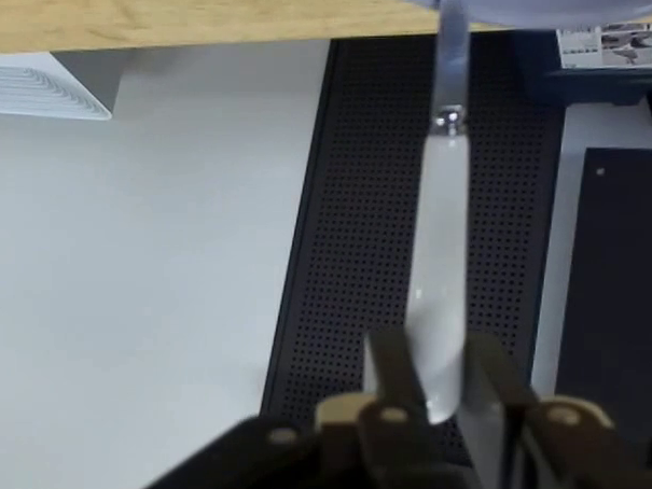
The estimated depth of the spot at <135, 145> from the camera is 1.222 m.
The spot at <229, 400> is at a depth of 1.058 m.
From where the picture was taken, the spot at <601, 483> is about 0.103 m away.
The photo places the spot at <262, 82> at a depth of 1.164 m.
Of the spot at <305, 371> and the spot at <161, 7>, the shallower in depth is the spot at <161, 7>.
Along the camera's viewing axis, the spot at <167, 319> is 1.124 m out.
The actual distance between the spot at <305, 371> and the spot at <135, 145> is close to 0.467 m.
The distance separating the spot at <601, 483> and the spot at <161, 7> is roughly 0.394 m.
